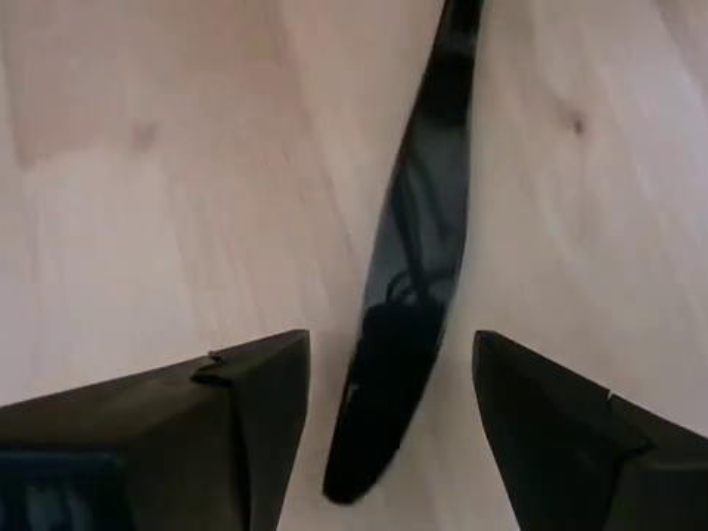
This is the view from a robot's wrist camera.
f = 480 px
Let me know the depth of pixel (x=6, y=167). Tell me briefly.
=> The camera is separated from pixel (x=6, y=167) by 150 mm.
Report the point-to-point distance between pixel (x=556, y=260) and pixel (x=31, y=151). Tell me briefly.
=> Measured point to point, pixel (x=556, y=260) and pixel (x=31, y=151) are 163 mm apart.
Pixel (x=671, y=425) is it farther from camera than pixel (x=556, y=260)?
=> no
